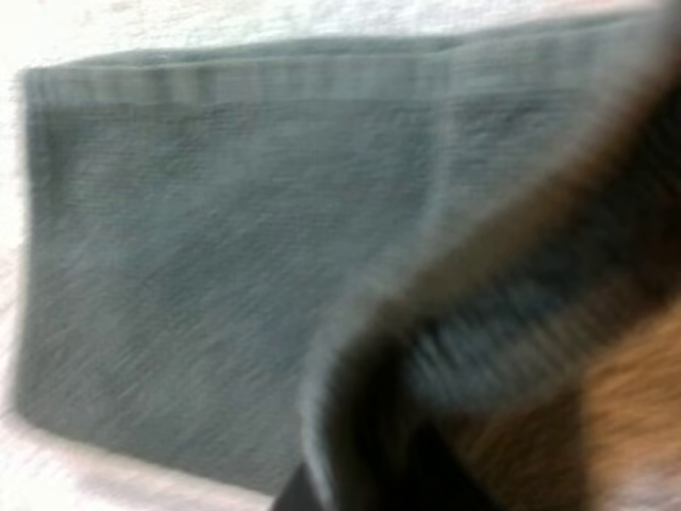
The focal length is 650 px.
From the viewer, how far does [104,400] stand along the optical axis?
25.0 cm

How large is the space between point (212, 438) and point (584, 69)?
154 millimetres

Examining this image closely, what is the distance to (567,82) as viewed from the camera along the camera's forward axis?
0.138m

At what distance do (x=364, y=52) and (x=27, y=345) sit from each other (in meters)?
0.182

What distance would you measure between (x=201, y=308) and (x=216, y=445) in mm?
62

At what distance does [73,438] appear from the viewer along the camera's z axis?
0.258m

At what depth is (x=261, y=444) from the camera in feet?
0.678

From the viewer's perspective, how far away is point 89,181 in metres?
0.199

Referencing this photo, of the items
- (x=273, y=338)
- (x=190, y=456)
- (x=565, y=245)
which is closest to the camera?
(x=565, y=245)

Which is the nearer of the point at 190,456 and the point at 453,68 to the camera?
the point at 453,68

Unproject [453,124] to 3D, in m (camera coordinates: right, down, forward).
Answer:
(0.024, -0.032, 0.146)

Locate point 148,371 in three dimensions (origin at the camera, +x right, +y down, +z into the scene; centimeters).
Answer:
(-6.4, 3.4, 20.8)

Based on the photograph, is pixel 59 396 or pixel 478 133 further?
pixel 59 396

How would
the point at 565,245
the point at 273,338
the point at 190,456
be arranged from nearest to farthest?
1. the point at 565,245
2. the point at 273,338
3. the point at 190,456

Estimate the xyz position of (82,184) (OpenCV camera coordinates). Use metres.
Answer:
(-0.083, -0.025, 0.203)

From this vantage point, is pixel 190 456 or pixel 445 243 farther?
pixel 190 456

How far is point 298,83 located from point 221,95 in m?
0.021

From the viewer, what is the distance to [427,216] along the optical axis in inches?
5.88

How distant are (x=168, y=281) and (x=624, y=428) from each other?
4.76 inches

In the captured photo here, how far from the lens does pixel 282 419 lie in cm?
21.0

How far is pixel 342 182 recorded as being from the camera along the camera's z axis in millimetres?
157

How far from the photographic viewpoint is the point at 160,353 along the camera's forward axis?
18.8 cm
